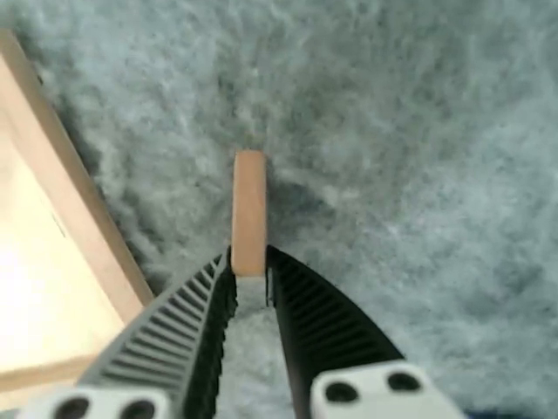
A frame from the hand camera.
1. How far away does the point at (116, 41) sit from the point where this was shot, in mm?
101 millimeters
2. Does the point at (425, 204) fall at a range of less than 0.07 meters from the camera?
No
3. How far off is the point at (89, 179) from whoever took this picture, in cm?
11.4 centimeters
